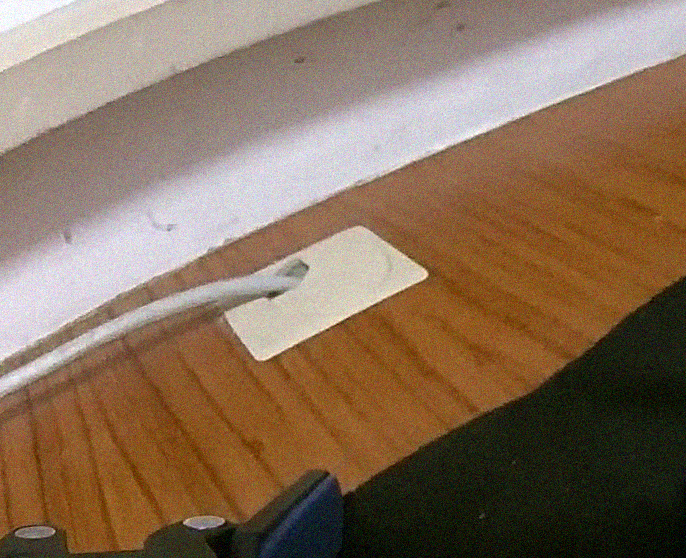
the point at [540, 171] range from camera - 316 millimeters
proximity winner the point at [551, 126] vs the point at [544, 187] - the point at [544, 187]
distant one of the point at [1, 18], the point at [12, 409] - the point at [1, 18]
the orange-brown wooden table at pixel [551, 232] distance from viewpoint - 274 millimeters
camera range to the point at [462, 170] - 335 millimeters
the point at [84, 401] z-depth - 258 millimeters
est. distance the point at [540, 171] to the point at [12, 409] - 232 millimeters
